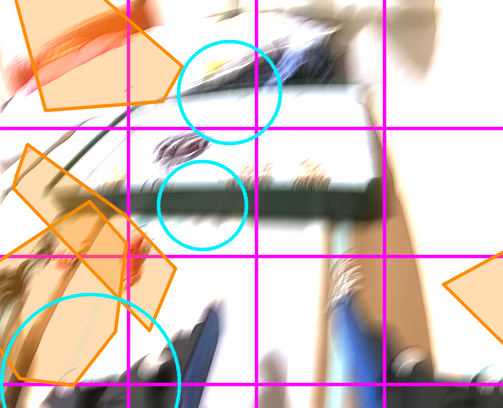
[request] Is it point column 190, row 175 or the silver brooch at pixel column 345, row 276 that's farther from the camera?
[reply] Point column 190, row 175 lies farther out.
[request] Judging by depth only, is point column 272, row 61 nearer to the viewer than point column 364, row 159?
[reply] No
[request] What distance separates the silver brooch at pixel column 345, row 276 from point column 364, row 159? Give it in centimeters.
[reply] Approximately 11.4 cm.
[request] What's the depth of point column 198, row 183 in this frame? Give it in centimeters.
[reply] 20.5 cm from the camera.
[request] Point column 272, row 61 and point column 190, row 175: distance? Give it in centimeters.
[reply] It comes to 69.2 cm.
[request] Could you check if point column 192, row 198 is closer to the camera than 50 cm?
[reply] Yes
